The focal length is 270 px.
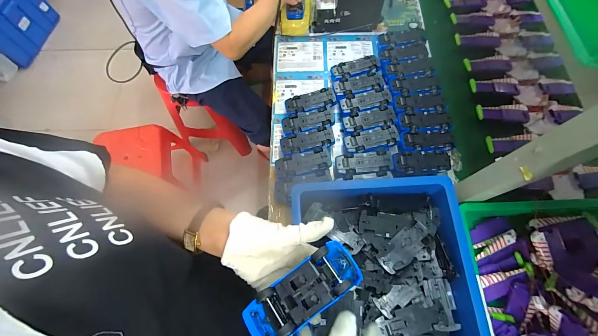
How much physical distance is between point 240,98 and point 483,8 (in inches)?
31.84

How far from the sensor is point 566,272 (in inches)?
19.48

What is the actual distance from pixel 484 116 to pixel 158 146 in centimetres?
114.2

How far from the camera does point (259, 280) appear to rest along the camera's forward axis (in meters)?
0.309

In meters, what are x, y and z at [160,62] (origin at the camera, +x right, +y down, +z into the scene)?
(-0.473, -0.360, 0.908)

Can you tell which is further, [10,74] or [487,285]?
[10,74]

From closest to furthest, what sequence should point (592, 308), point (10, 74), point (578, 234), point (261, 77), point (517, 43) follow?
point (592, 308) < point (578, 234) < point (517, 43) < point (261, 77) < point (10, 74)

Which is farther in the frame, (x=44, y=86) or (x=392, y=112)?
(x=44, y=86)

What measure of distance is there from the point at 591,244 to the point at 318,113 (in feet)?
1.987

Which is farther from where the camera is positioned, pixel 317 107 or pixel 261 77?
pixel 261 77

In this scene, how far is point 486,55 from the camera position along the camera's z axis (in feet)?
2.421

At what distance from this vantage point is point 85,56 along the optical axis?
1840mm

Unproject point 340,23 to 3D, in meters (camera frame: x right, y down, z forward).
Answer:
(0.122, -0.423, 0.781)

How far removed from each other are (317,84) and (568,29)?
1.687ft

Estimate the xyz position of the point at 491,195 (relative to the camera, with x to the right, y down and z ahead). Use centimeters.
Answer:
(36.2, 5.1, 50.1)

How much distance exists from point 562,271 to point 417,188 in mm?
296

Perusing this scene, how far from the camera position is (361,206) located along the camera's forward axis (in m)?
0.529

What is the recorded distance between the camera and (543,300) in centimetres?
48.2

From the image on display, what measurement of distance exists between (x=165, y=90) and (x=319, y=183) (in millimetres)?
857

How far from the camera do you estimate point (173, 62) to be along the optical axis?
89.5 centimetres

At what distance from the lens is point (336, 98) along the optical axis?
0.684 metres

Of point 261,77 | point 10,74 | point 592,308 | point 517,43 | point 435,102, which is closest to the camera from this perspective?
point 592,308

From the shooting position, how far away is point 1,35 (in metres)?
1.630
